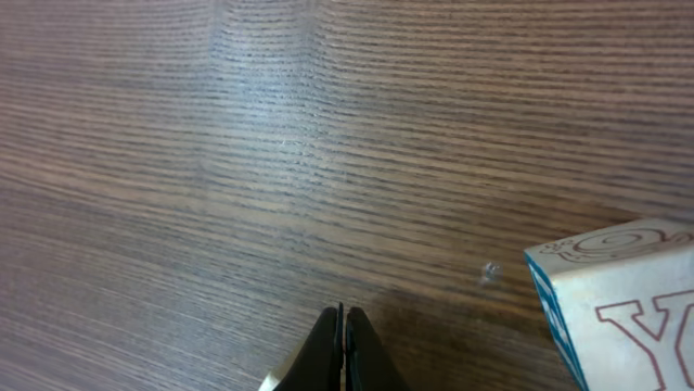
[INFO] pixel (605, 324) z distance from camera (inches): 2.6
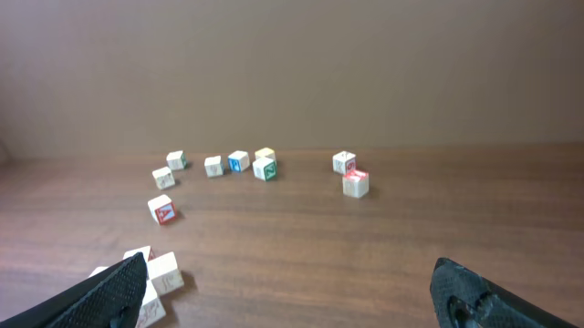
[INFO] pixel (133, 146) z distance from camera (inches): 29.4
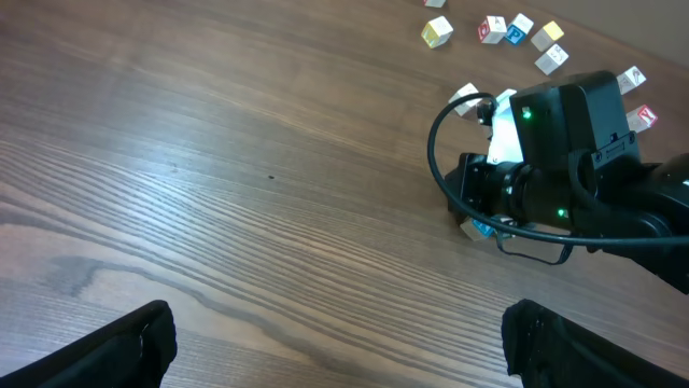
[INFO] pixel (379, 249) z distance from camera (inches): 17.5
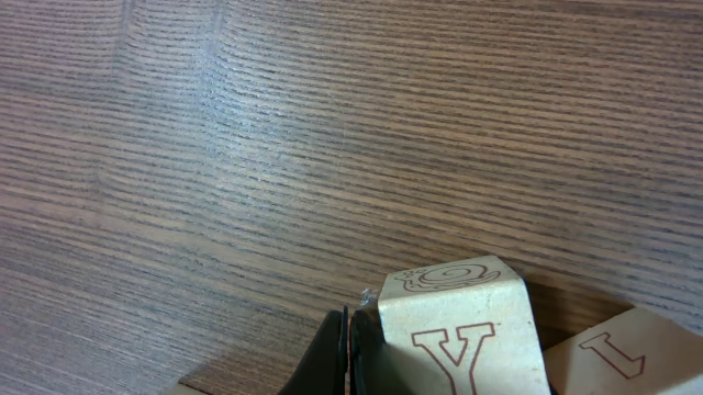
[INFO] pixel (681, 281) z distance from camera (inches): 3.6
